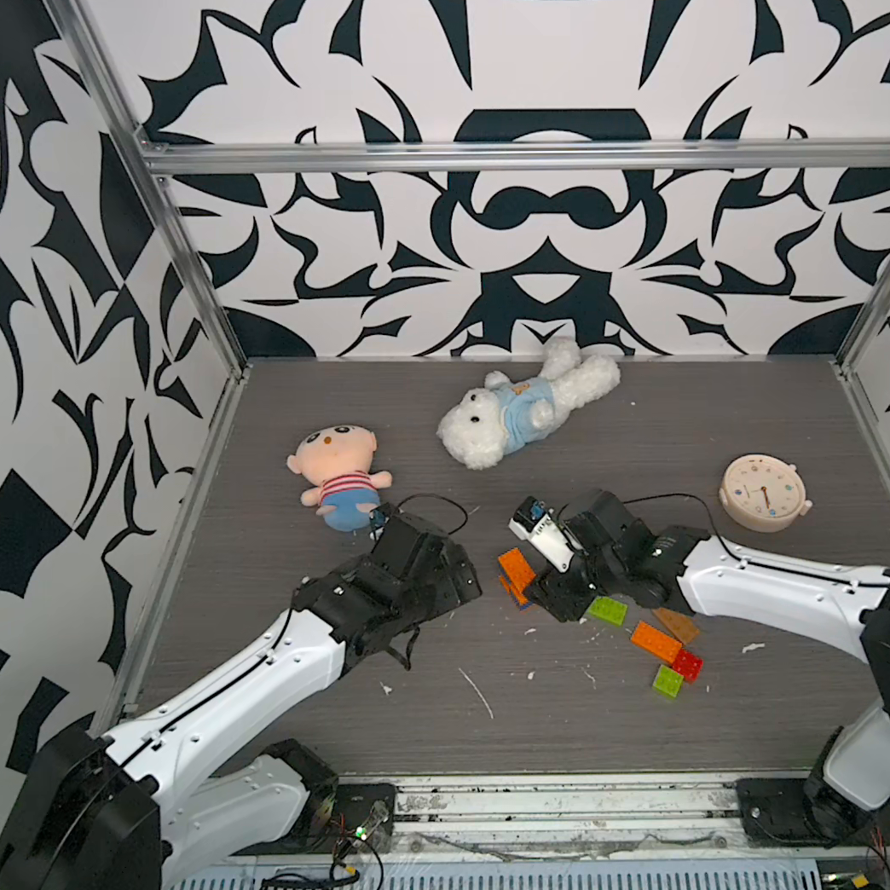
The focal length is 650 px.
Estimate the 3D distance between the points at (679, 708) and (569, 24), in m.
0.90
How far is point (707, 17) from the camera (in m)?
0.82
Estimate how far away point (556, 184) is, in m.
1.01
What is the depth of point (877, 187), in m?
1.00
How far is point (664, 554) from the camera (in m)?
0.64
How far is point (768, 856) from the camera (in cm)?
73.2
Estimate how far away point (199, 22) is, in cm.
81.9
